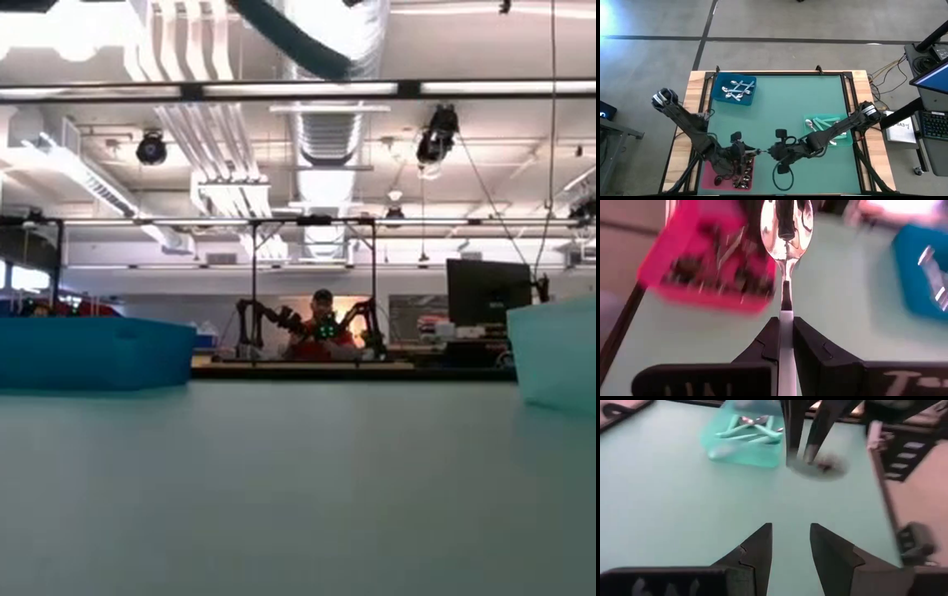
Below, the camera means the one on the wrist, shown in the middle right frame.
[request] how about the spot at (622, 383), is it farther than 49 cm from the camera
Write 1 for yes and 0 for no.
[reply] 0
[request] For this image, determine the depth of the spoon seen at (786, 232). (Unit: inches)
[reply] 4 in.
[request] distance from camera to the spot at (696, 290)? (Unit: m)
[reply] 0.26 m.
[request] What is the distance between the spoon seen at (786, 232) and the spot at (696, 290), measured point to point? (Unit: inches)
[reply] 8 in.
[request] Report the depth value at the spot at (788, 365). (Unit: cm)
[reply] 9 cm.
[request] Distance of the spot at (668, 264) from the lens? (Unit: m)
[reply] 0.28 m.
